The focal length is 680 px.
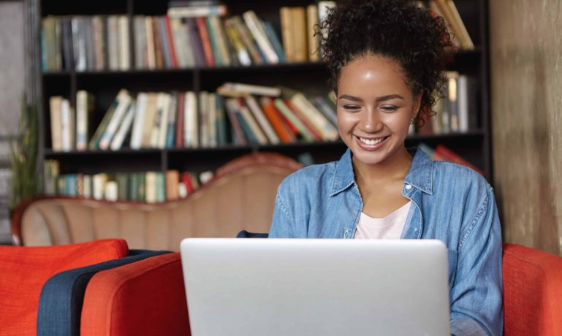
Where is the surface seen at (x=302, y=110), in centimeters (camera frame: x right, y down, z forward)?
(10, -27, 320)

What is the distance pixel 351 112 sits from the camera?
1437mm

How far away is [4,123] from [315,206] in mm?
2699

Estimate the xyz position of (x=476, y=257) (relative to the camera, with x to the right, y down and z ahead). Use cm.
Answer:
(37, 17, 129)

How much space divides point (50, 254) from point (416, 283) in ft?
3.61

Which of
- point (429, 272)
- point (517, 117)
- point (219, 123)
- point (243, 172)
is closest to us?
point (429, 272)

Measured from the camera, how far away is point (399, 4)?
1507mm

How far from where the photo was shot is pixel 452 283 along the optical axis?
4.35 feet

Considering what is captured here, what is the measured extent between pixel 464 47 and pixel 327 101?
68 cm

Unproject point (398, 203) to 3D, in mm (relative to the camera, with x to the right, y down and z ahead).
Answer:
(255, 77, 1469)

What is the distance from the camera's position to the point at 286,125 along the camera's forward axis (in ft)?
10.5

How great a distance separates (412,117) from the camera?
4.82 feet

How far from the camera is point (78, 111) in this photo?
3.30 m

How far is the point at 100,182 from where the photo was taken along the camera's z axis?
130 inches

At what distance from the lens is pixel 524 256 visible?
123 centimetres

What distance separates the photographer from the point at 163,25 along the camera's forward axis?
3.27m

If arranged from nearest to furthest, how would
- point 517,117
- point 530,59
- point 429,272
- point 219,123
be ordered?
point 429,272
point 530,59
point 517,117
point 219,123

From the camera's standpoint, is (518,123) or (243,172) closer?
(518,123)

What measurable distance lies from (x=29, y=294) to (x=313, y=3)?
7.38 feet

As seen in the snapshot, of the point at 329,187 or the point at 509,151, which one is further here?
the point at 509,151

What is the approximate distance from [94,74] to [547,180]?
236 cm

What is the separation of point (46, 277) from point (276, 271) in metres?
0.93

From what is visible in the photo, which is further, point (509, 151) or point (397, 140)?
point (509, 151)
